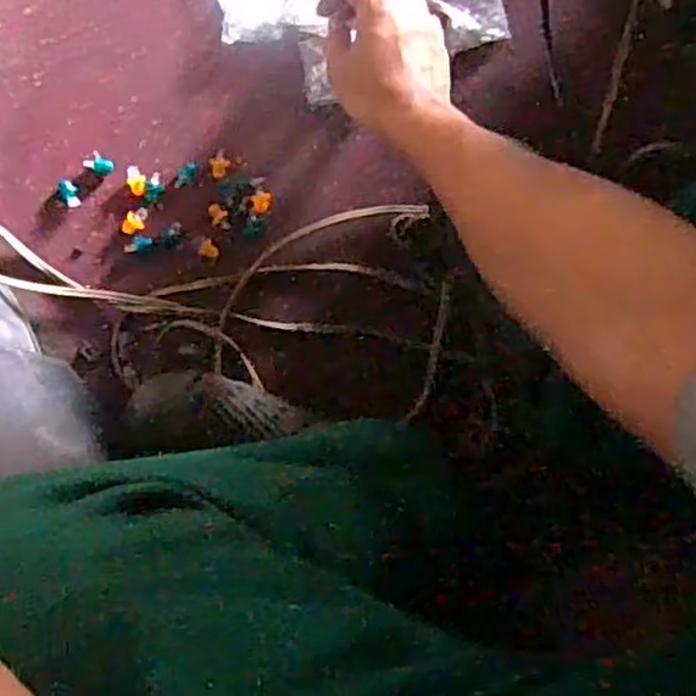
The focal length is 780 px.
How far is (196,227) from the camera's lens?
2.127ft

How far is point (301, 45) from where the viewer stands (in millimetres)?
625

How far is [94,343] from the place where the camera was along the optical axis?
65.9 centimetres

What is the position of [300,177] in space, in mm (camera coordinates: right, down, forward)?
(-42, -144, 643)

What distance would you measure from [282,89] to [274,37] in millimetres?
43

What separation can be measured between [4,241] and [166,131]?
6.65 inches

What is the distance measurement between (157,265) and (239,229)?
77 millimetres

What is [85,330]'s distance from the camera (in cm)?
65.9

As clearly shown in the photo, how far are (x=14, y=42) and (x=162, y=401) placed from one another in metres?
0.330

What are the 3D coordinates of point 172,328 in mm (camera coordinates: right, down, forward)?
(-153, -19, 661)

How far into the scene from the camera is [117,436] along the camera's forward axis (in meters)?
0.660

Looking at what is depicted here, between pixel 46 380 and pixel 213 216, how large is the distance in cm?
19.1

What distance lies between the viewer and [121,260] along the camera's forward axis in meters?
0.651

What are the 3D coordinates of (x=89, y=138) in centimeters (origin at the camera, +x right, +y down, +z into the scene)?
(-22.2, -18.0, 63.4)

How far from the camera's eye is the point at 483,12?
0.650m

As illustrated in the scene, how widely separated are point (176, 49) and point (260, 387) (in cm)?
29.3

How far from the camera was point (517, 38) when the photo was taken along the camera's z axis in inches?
25.97

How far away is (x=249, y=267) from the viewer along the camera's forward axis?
656mm
